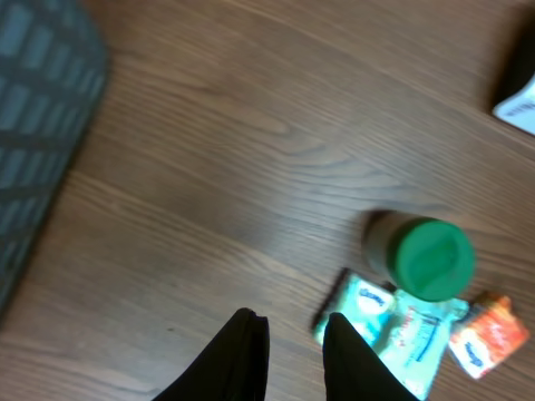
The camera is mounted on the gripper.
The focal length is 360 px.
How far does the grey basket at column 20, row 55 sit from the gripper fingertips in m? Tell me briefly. Something like 0.196 m.
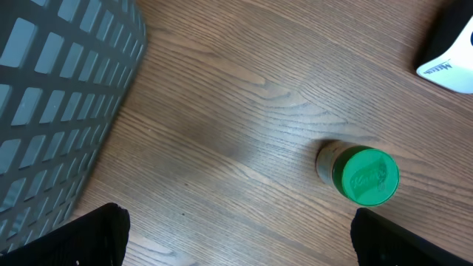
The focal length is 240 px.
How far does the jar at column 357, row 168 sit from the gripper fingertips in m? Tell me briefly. Something like 0.213 m.
